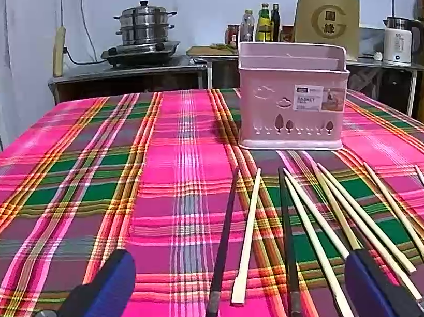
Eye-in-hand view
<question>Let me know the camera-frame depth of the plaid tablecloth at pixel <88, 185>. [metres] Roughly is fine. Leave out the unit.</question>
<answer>0.3</answer>
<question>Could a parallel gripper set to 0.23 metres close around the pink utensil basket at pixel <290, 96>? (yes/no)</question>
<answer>yes</answer>
